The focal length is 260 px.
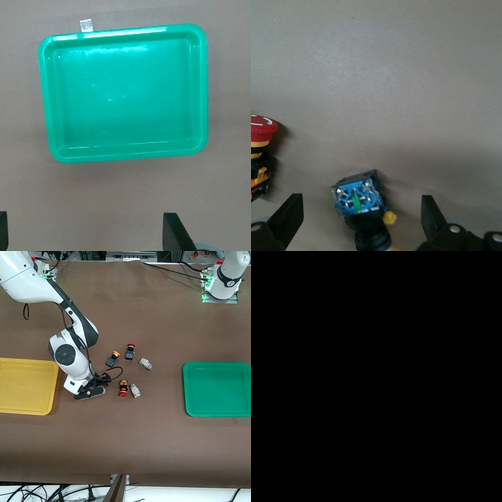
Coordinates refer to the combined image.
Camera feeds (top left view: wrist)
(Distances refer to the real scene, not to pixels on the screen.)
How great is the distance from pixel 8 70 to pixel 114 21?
242 millimetres

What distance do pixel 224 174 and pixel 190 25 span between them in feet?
1.112

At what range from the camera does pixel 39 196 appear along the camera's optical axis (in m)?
0.611

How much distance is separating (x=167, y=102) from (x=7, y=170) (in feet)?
1.284

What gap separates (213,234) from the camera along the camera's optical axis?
2.161 feet

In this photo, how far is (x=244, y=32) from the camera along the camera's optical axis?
1.789 feet

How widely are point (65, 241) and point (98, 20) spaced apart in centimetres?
52.3

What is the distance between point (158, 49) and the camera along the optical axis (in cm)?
54.1

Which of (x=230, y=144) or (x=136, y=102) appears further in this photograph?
(x=230, y=144)

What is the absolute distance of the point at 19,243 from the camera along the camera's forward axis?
25.19 inches

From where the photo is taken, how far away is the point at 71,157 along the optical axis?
0.550 meters

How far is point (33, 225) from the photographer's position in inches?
24.77

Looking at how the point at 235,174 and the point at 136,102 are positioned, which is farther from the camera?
the point at 235,174

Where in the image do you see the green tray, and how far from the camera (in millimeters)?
[124,92], 558 millimeters

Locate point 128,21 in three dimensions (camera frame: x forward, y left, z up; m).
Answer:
(0.525, -0.005, 0.209)

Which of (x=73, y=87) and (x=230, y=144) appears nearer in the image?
(x=73, y=87)

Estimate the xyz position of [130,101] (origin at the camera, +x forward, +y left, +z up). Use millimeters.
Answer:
(563, -9, 51)

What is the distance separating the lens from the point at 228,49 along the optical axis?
55.2cm
